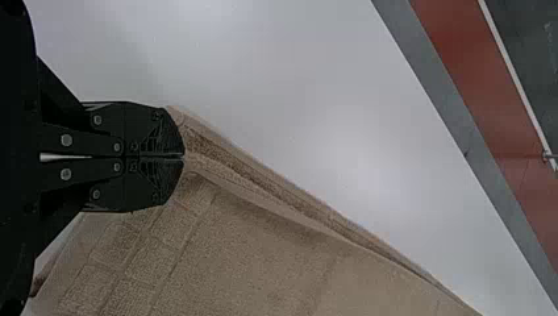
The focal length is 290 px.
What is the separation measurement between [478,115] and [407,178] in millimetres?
2250

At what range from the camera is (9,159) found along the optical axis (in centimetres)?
9.3

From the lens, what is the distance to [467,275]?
43.9cm

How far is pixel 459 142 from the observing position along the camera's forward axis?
1979 millimetres

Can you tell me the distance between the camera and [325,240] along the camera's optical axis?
0.965 ft

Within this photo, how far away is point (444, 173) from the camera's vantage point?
0.421 m

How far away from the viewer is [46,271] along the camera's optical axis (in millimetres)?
185

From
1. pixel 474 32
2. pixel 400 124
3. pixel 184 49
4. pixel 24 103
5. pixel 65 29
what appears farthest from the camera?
pixel 474 32

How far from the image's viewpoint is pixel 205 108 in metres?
0.244

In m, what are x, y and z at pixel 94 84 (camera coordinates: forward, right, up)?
(0.203, -0.133, 0.052)

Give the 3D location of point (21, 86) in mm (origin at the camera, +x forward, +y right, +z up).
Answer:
(95, -87, 24)

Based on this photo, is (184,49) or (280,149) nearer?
(184,49)

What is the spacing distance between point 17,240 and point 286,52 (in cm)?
25.6

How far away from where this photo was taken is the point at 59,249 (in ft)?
0.619

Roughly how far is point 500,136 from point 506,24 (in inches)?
41.82

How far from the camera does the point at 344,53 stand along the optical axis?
0.332m

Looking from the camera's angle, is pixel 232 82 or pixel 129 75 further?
pixel 232 82

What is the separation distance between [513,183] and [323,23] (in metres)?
2.871

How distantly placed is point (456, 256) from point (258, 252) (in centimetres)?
33.4

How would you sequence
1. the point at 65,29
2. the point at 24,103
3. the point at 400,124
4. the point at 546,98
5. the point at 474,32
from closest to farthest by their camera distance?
1. the point at 24,103
2. the point at 65,29
3. the point at 400,124
4. the point at 474,32
5. the point at 546,98

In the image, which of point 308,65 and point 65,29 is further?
point 308,65

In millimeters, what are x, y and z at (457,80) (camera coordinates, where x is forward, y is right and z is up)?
(2020, 1274, 543)

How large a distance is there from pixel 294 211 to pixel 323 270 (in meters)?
0.070
